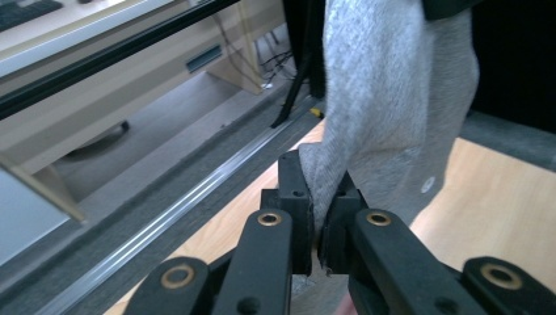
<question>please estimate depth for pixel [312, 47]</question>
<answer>about 1422 millimeters</answer>
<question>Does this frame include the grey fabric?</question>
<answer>yes</answer>
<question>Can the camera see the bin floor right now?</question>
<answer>no</answer>
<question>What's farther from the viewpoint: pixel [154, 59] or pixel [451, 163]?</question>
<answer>pixel [154, 59]</answer>
